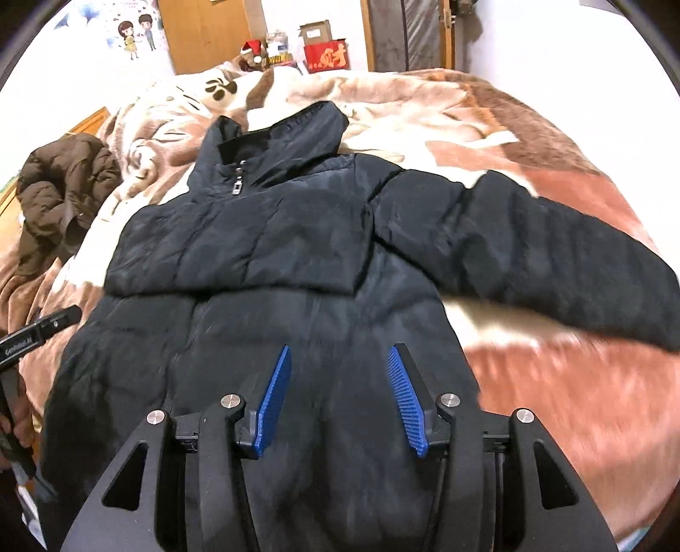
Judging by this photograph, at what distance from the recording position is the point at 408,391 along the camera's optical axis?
0.077 m

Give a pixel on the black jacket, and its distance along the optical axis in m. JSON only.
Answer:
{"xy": [272, 271], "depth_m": 0.239}

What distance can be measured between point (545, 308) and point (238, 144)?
46.2 cm

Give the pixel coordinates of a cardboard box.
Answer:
[316,30]

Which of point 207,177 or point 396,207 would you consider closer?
point 396,207

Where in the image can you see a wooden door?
(204, 33)

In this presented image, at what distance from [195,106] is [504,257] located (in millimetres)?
856

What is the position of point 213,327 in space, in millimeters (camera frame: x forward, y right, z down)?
(225, -118, 39)

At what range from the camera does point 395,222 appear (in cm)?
25.7

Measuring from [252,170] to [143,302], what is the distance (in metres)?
0.243

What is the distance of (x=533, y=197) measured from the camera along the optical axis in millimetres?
214

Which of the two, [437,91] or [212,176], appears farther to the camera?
[437,91]

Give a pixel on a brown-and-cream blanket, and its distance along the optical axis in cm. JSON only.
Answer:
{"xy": [488, 111], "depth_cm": 44.6}

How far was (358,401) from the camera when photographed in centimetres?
16.2

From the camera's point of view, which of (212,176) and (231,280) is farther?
(212,176)

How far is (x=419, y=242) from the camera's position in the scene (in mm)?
233

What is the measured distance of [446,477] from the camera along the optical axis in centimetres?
4.3

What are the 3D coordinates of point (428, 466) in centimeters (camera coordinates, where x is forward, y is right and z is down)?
(12.1, 5.3, 10.6)

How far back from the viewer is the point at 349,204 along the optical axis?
0.270 metres

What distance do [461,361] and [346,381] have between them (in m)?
0.084

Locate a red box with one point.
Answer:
(327,57)

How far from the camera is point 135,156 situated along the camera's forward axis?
51.1 centimetres
